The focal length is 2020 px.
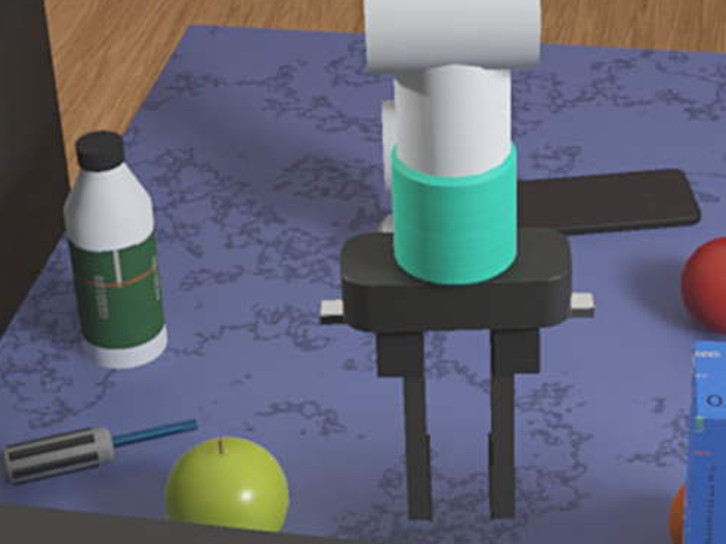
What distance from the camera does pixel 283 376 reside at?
1299 mm

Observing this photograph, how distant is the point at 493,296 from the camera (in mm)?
850

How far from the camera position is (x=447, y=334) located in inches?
52.33

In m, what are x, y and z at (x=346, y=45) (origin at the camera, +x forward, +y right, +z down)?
(1.680, -0.014, -0.189)

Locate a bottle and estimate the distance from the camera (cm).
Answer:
[114, 256], 126.5 cm

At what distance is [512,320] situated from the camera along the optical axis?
2.810 ft

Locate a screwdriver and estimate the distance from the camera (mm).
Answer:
[74,451], 1214 mm

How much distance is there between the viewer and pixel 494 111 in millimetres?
805

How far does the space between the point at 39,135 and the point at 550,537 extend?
774mm

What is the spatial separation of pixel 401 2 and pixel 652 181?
726 mm

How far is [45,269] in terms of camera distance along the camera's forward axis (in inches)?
55.70

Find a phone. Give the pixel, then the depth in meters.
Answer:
(608, 203), 1.440 meters

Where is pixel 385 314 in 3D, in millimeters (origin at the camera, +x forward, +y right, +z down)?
(855, 9, 18)

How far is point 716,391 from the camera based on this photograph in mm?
919

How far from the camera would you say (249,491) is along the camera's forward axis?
44.08 inches
